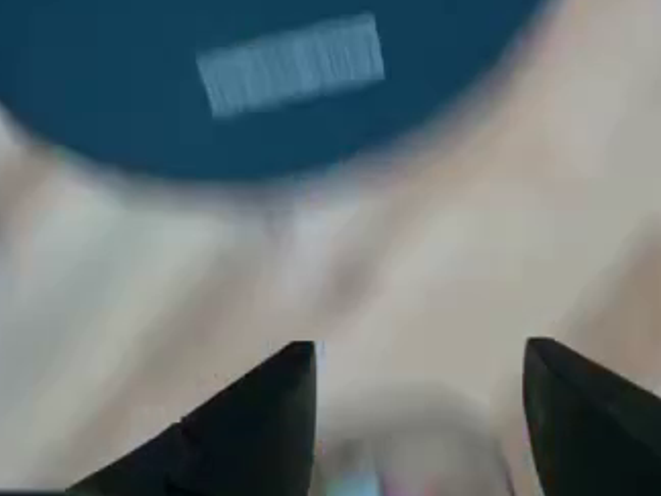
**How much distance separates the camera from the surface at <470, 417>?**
The depth is 31.6cm.

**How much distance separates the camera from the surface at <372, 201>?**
The depth is 33.5cm.

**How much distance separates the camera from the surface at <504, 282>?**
The depth is 32.0cm.

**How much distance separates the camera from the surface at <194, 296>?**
The depth is 34.4cm.

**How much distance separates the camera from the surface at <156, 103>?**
The depth is 35.8cm.

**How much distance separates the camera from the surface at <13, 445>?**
The depth is 35.1cm.

